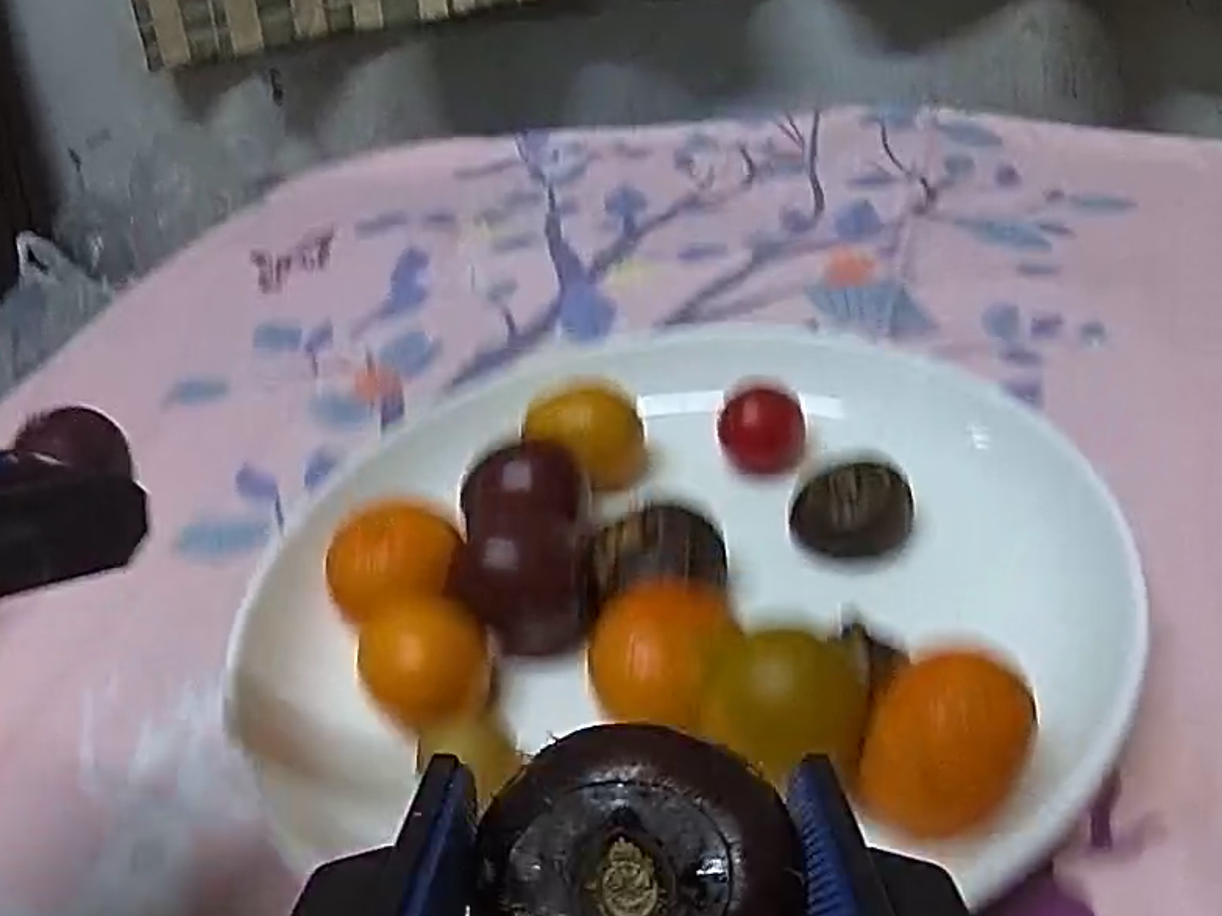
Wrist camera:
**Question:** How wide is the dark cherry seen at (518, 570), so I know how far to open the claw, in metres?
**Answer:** Maybe 0.04 m.

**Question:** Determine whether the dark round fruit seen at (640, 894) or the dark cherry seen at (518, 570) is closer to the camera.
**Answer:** The dark round fruit is nearer the lens.

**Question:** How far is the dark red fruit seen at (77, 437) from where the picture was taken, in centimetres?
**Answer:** Looks like 16 cm.

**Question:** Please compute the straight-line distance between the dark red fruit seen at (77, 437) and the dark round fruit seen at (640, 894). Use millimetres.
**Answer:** Approximately 134 mm.

